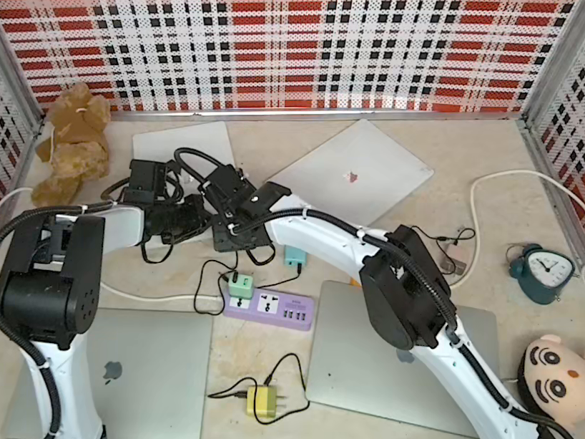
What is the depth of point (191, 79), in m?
1.221
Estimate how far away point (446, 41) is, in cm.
114.0
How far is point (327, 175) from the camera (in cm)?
113.4
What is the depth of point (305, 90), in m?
1.271
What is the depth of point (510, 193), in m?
1.088
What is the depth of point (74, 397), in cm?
60.1
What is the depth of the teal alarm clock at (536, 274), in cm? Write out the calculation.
Edge pixels: (530, 301), (543, 248)
Physical size ≈ 10.0 cm
Size in the image = √((543 − 530)² + (301 − 248)²) = 55 px
Focal length ≈ 520 px
Distance from the camera = focal length × physical size ÷ size in the image = 520 × 10.0 ÷ 55 = 94.5 cm
